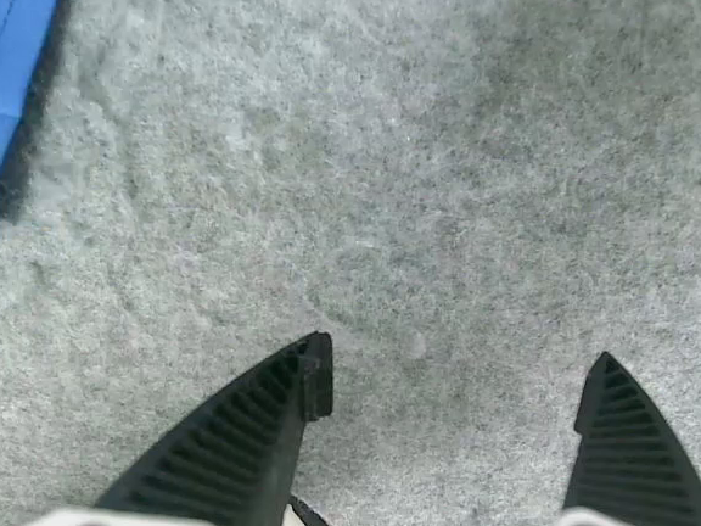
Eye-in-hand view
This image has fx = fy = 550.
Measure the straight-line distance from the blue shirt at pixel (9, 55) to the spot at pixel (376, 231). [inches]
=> 5.0 inches
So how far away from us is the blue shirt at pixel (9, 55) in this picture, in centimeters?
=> 17.2 centimeters
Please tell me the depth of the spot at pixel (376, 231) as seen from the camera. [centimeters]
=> 19.1 centimeters
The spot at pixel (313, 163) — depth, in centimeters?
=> 18.2 centimeters
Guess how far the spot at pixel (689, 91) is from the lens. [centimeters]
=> 16.8 centimeters
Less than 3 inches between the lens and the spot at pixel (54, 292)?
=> Nope
